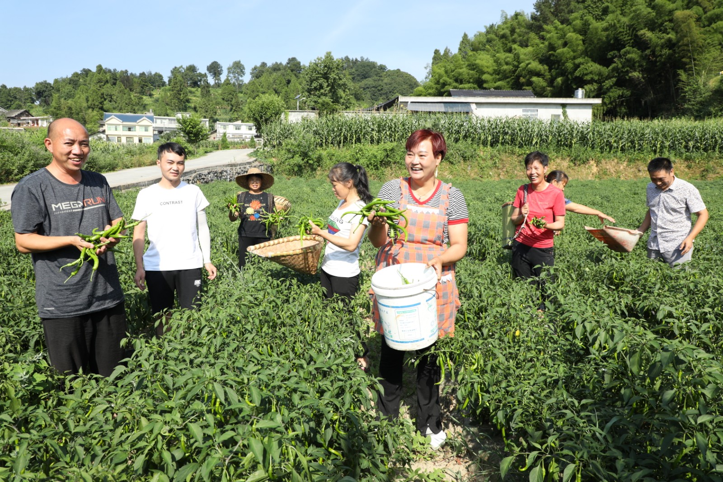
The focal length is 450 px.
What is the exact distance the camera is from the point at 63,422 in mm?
2219

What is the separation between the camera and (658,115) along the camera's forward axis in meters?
39.4

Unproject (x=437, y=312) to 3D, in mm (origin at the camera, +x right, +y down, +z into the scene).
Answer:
(515, 487, 3045)

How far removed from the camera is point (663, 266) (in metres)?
4.42

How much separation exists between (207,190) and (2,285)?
9.39m

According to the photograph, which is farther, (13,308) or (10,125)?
(10,125)

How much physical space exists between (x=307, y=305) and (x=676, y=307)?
2.88m

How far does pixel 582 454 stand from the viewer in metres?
2.06

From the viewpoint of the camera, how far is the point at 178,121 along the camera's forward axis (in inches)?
1893

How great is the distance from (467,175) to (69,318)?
2165 cm

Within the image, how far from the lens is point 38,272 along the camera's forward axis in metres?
2.96

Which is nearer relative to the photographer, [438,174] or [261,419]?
[261,419]

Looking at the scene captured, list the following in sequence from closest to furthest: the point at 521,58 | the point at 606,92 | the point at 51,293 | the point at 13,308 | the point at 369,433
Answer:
1. the point at 369,433
2. the point at 51,293
3. the point at 13,308
4. the point at 606,92
5. the point at 521,58

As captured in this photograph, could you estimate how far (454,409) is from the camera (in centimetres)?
373

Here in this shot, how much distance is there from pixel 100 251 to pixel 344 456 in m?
1.99

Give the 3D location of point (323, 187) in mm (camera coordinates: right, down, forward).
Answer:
(-1393, -1960, 16531)

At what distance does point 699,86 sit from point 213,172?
117 ft

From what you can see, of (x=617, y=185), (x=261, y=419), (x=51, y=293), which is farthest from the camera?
(x=617, y=185)

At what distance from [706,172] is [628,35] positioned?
25.2 metres

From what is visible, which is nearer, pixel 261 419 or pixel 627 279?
pixel 261 419

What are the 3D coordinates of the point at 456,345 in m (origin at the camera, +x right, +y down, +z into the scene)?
(0.68, 0.75, 3.23)

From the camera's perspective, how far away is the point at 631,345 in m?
2.36

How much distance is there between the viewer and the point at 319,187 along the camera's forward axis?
16703mm
